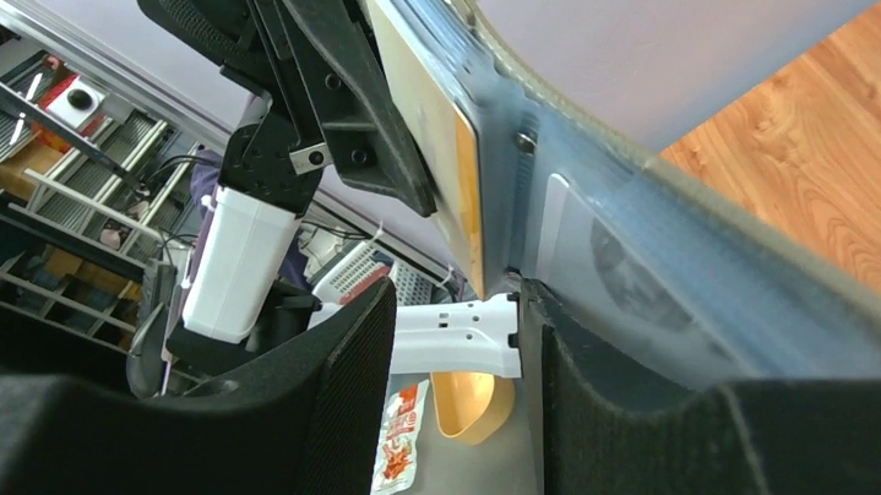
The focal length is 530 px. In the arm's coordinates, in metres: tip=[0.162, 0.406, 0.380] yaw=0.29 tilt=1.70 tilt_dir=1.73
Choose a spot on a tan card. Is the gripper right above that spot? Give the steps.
Tan card: pixel (438, 151)
Where the gripper would land: below the picture
Gap right in the picture ≈ 0.020 m
Gap up in the picture ≈ 0.018 m
Picture right, in the arm's axes = (cos(yaw), sin(yaw)) = (cos(0.29), sin(0.29)) = (0.958, 0.286)
Picture up, in the arm's axes = (-sin(yaw), cos(yaw)) = (-0.286, 0.958)
Move = gap right × picture right + gap up × picture up = 0.020 × (0.958, 0.286) + 0.018 × (-0.286, 0.958) = (0.014, 0.023) m
New position = tip + move = (0.162, 0.406) + (0.014, 0.023) = (0.176, 0.429) m
Distance to move = √(0.014² + 0.023²) = 0.027 m
Lined up (within 0.02 m)? 0.027 ≥ 0.02, so no
